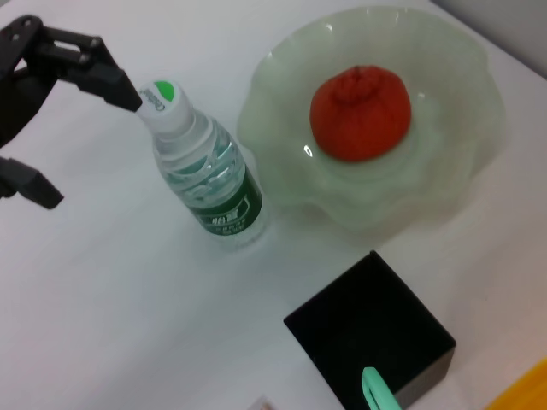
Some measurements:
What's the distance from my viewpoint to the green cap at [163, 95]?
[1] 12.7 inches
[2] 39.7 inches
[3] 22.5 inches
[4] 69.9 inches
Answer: [1] 12.7 inches
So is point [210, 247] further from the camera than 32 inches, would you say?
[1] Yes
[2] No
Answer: [2] No
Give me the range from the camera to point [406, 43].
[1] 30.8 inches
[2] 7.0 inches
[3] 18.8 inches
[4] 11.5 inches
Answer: [3] 18.8 inches
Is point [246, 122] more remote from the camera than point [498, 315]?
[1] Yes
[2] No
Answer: [1] Yes
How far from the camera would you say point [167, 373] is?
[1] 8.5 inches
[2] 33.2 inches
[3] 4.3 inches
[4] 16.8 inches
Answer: [4] 16.8 inches
